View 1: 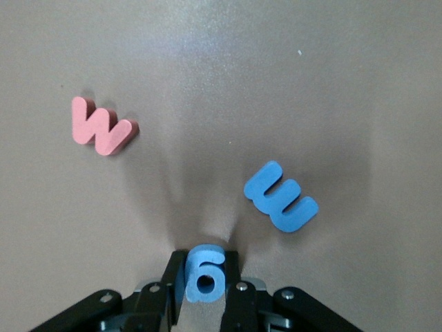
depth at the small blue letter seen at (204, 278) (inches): 6.0
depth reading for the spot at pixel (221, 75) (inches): 5.5
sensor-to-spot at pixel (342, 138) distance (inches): 5.5
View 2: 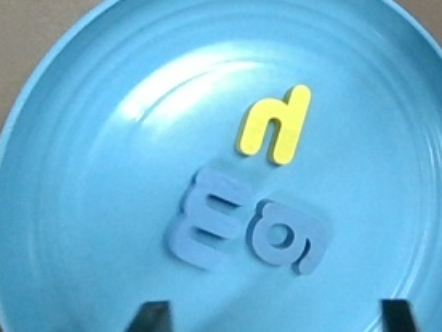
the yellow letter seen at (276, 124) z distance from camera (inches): 10.0
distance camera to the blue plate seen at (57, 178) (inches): 9.5
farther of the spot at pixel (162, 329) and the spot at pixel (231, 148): spot at pixel (231, 148)
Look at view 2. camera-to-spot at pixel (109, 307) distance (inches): 9.9
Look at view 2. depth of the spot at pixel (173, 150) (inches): 9.9
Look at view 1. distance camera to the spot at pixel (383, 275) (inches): 5.9
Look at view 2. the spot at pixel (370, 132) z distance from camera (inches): 10.5
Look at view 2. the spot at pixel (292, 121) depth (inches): 9.9
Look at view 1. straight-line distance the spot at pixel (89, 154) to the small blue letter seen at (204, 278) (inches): 3.9
